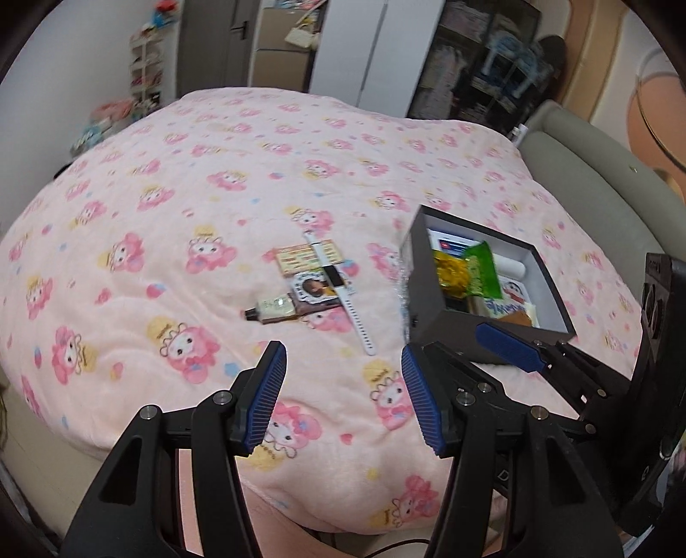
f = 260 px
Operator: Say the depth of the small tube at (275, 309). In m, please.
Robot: approx. 0.350 meters
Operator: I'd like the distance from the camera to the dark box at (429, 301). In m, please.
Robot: approx. 0.333 meters
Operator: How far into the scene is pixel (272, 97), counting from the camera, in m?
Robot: approx. 0.925 meters
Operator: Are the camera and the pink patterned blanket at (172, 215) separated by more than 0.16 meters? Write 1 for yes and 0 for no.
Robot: 1
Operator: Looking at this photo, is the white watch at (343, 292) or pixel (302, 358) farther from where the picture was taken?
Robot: the white watch at (343, 292)
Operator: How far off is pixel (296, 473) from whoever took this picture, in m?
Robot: approx. 0.218 meters
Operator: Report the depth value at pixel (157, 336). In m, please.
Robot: approx. 0.264 meters
